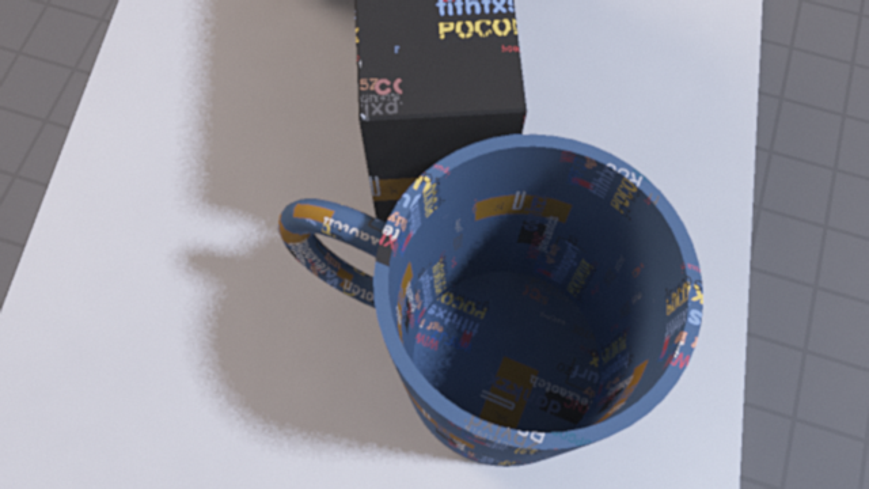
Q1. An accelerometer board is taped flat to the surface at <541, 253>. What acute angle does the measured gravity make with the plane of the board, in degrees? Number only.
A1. 3

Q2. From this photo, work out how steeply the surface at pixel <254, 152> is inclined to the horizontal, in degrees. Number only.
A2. 0

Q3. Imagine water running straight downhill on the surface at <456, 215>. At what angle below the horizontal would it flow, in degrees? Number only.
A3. 87

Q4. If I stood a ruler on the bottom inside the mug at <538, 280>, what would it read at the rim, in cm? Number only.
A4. 9

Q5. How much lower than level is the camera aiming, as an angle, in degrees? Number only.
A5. 70

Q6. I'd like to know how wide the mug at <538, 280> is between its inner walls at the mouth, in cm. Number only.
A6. 7

